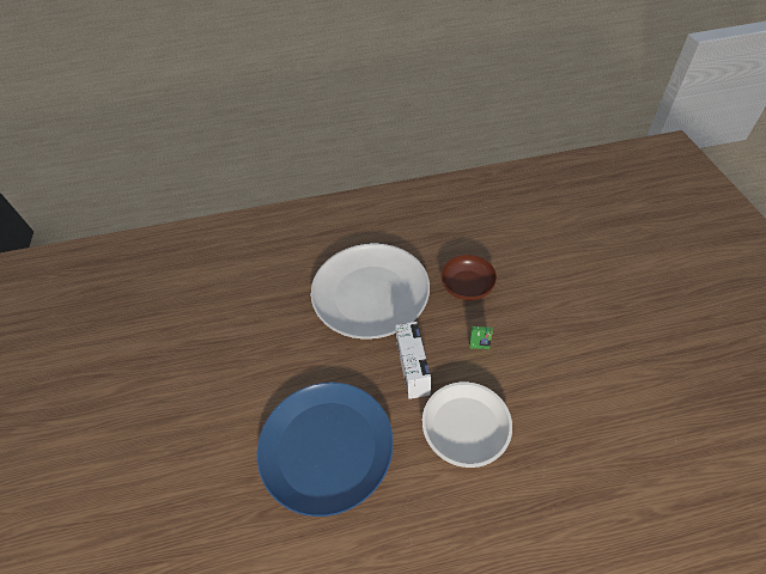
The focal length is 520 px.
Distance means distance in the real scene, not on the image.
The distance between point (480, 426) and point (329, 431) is 0.220 m.
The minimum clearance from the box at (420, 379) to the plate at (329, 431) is 0.045 m.
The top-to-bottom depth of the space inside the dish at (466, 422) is 0.020 m.
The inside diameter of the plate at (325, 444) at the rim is 0.190 m.
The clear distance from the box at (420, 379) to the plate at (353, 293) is 0.009 m.
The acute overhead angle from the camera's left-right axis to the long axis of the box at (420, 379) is 81 degrees.
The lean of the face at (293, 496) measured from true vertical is 61 degrees.
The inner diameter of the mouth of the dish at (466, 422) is 0.118 m.
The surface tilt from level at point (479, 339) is 90 degrees.
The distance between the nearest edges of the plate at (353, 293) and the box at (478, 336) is 0.091 m.
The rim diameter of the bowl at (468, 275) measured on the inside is 0.092 m.
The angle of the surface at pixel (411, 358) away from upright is 89 degrees.
